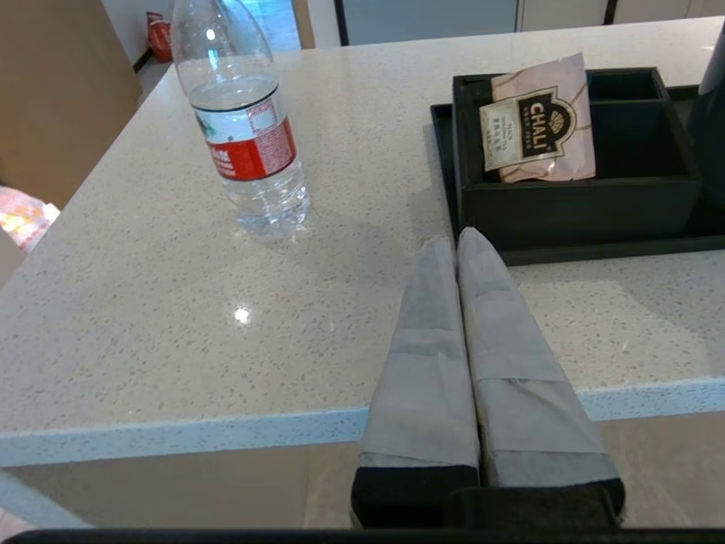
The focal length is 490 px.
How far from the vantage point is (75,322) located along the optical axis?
0.376m

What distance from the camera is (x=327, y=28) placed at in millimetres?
1771

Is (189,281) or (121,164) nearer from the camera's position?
(189,281)

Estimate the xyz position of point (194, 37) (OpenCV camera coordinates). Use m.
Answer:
(-0.098, -0.138, 0.297)

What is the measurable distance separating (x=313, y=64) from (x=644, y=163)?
1.550ft

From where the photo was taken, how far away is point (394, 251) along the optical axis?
390mm

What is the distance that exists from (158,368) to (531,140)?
30.2 cm

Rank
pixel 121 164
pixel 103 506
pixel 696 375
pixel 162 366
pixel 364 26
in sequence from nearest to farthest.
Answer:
pixel 696 375 < pixel 162 366 < pixel 103 506 < pixel 121 164 < pixel 364 26

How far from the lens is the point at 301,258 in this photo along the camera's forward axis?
39.7 centimetres

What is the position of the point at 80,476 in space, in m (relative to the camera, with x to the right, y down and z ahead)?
(-0.206, 0.150, 0.374)

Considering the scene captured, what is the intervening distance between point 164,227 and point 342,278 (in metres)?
0.180

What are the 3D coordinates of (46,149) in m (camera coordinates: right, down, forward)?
(-1.140, -0.446, 1.877)

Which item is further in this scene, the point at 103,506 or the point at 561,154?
the point at 103,506

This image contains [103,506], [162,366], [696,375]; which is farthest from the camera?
[103,506]

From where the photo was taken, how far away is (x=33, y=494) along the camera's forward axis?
369mm

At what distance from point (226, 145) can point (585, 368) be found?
0.277 metres

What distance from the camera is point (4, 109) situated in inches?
67.16

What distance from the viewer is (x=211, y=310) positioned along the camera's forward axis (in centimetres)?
36.8

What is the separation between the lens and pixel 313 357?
32.7cm

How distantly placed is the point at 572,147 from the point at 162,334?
0.317 meters

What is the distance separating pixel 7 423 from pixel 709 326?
0.454 m

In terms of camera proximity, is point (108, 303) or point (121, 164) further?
point (121, 164)

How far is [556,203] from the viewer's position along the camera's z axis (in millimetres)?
328
